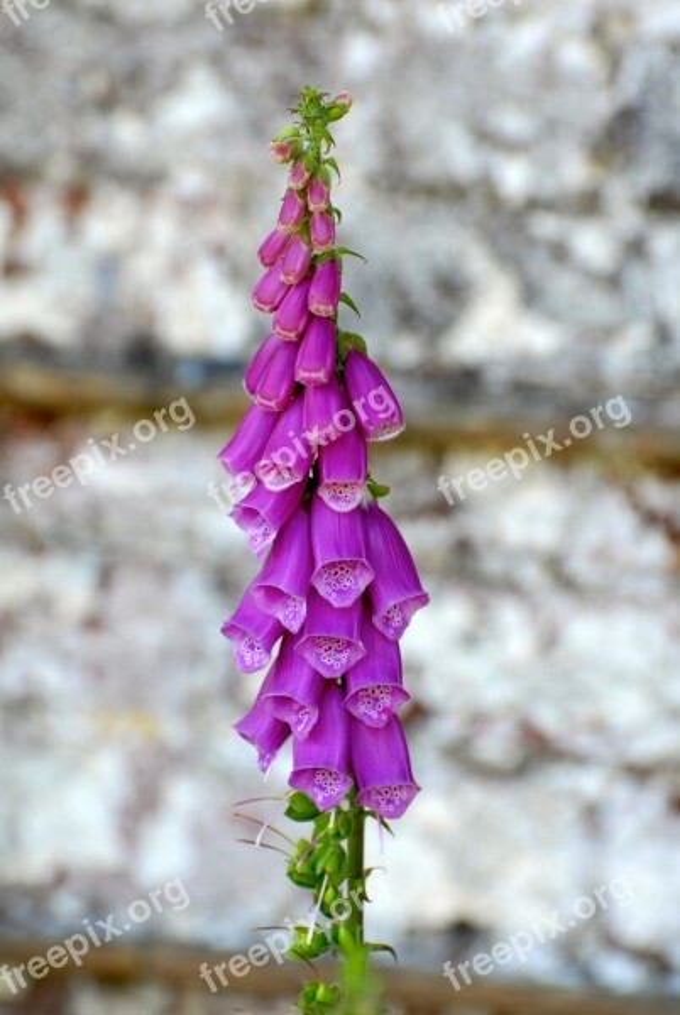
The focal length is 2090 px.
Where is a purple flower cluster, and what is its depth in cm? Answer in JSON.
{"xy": [322, 528], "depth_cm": 74.3}
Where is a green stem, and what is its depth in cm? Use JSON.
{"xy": [356, 872], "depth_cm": 70.7}
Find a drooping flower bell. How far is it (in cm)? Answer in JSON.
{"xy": [391, 576], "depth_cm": 74.9}
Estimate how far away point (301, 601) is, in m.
0.744
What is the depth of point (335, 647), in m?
0.737
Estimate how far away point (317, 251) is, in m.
0.714
